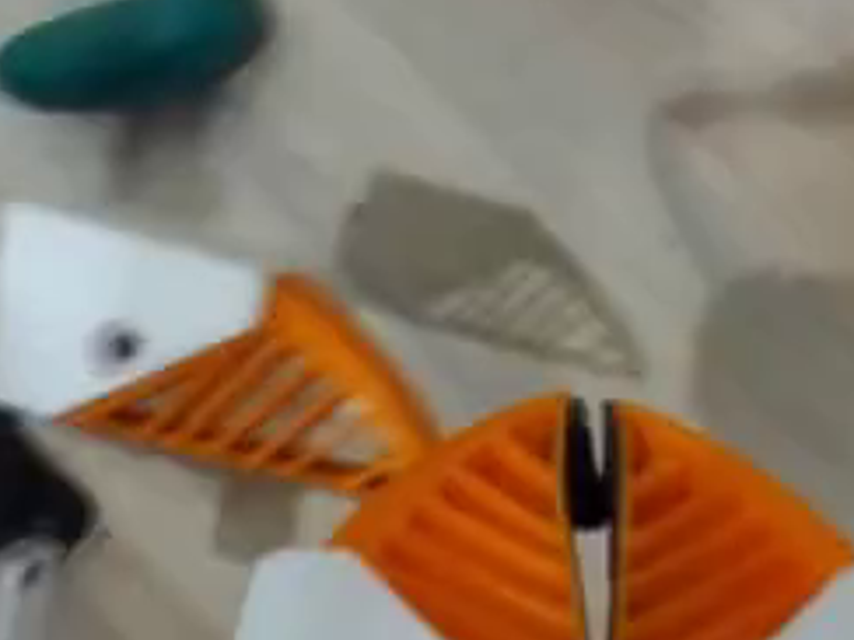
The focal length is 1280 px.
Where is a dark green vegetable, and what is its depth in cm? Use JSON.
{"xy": [127, 43], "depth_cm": 37.8}
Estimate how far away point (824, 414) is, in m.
0.39
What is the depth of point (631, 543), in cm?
17.0
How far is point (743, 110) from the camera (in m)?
0.38
